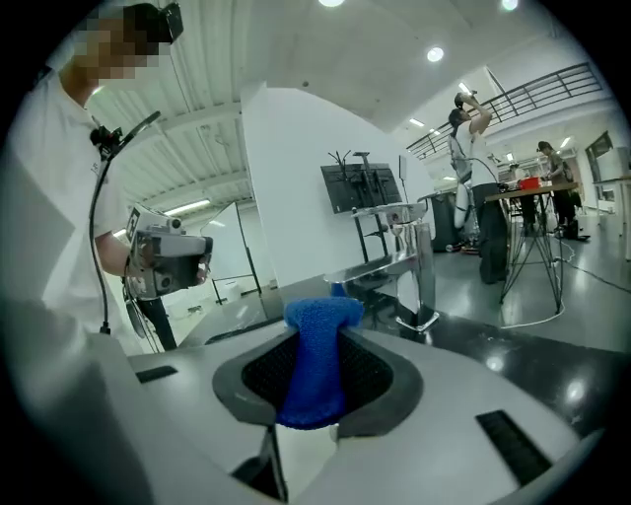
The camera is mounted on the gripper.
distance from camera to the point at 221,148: 1.76 m.
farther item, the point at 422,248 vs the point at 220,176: The point at 220,176.
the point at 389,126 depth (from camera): 4.60 m.
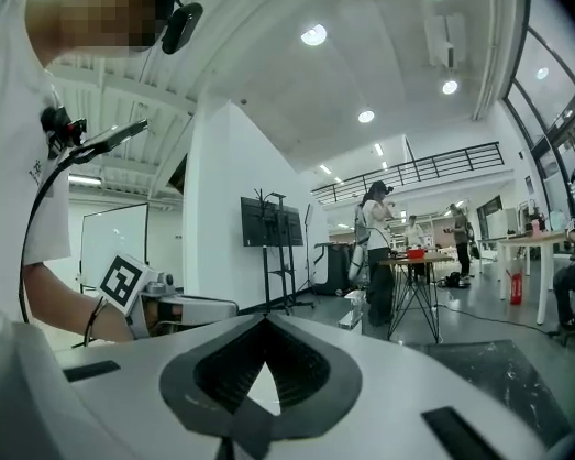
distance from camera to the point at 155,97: 1.05 m.
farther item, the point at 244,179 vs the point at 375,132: The point at 375,132.
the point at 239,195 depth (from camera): 2.24 m.
